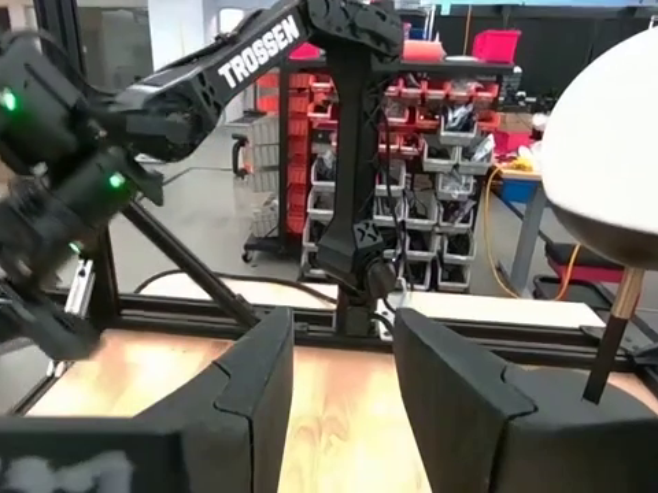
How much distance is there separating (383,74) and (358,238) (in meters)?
0.190

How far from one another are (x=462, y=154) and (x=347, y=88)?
1687 millimetres

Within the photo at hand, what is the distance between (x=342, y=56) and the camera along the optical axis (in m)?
0.479

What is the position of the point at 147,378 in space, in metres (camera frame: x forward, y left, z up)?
(0.522, 0.221, -0.161)

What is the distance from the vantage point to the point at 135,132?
0.312 metres

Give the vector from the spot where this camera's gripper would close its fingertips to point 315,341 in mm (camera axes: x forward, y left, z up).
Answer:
(493, 22, -111)

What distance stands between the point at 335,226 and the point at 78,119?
0.325 meters

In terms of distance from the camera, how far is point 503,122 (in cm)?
222.6

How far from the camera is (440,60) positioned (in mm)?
1925

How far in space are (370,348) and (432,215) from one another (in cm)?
165.4

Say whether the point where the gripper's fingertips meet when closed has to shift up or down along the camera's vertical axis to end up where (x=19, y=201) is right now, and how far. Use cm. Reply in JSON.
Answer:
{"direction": "up", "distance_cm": 5.0}

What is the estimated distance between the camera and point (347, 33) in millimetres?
436

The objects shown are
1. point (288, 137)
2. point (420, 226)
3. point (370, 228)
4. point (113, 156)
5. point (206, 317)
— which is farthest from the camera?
point (288, 137)

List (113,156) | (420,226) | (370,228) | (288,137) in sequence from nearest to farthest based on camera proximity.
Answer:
(113,156), (370,228), (420,226), (288,137)

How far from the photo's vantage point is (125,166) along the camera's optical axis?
0.322m

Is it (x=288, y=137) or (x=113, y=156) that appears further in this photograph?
(x=288, y=137)

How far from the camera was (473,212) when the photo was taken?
218.7 cm

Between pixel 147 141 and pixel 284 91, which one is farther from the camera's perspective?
pixel 284 91

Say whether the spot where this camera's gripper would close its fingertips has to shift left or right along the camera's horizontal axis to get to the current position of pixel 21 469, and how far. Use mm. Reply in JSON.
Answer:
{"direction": "left", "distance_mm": 28}

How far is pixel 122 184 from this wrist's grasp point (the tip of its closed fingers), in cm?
27.3

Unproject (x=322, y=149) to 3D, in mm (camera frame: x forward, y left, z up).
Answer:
(2367, 37, 515)

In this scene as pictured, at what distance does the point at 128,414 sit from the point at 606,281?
7.705 feet

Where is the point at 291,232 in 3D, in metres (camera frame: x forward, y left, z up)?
(2.635, 0.229, 0.086)

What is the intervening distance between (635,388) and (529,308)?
19.0cm

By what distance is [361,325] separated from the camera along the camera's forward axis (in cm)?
60.0

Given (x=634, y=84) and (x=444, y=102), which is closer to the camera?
(x=634, y=84)

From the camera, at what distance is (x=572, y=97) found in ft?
1.246
